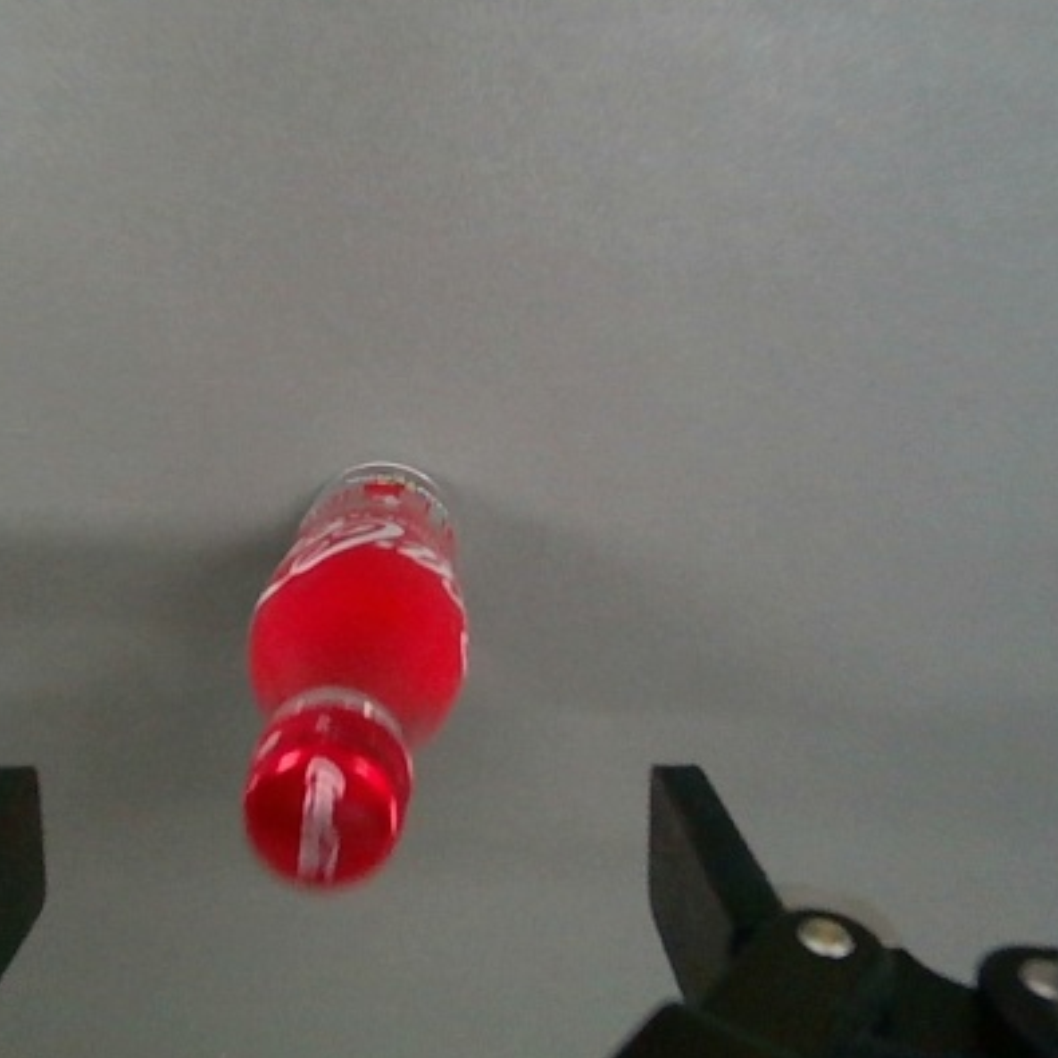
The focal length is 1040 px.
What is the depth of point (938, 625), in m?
0.348
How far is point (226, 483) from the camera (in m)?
0.346
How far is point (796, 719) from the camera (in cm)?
35.3
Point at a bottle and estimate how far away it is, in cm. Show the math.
Position in the image: (360, 633)
Endpoints: (251, 671), (463, 678)
Size in the image = sqrt((463 - 251)^2 + (678 - 671)^2) = 212 px
True size: about 4.6 cm
Distance = focal length * true size / size in the image = 1040 * 4.6 / 212 = 22.6 cm
